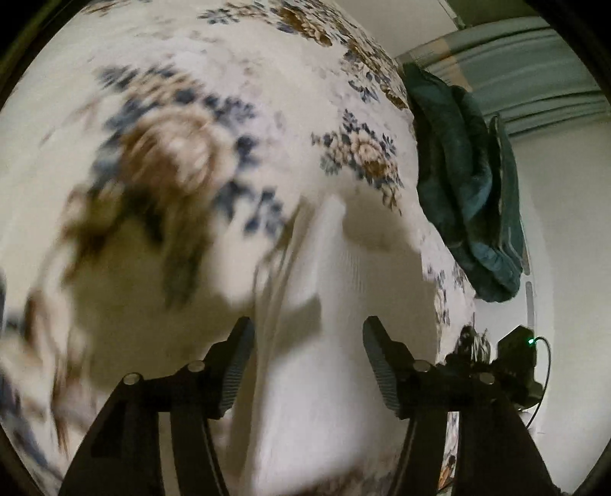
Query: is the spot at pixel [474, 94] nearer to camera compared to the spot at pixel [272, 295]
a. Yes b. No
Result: b
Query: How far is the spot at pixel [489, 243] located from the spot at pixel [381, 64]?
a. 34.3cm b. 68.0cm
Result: b
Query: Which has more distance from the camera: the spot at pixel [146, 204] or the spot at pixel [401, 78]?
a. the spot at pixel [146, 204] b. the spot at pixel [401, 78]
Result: b
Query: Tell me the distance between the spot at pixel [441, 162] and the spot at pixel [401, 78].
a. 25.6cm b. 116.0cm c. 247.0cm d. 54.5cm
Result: d
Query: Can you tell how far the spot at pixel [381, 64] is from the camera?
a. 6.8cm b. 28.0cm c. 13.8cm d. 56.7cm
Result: d
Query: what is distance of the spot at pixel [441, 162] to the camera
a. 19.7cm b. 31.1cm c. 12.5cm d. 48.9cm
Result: d
